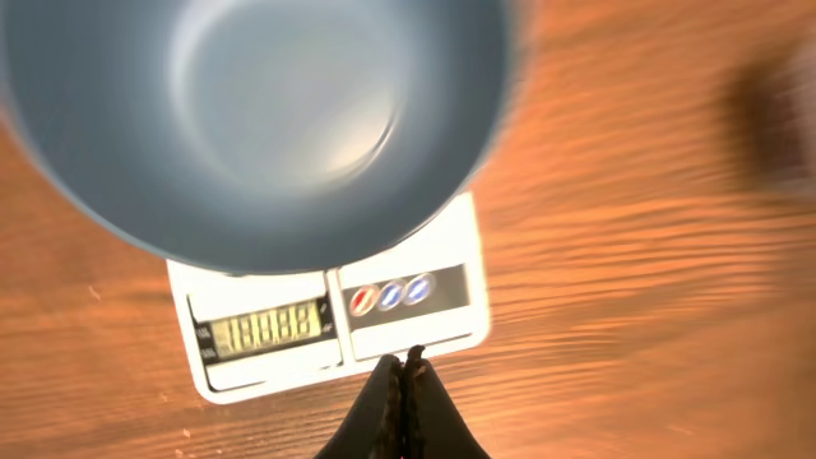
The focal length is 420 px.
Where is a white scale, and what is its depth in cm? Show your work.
Location: (284, 332)
Endpoints: (183, 336), (482, 267)
Size in the image = √((482 − 183)² + (336 − 267)²) = 307 px
True size ≈ 15.4 cm
Distance from the camera = focal length × true size / size in the image = 420 × 15.4 / 307 = 21.1 cm
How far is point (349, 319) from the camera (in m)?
0.214
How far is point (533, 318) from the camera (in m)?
0.245
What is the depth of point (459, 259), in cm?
22.0
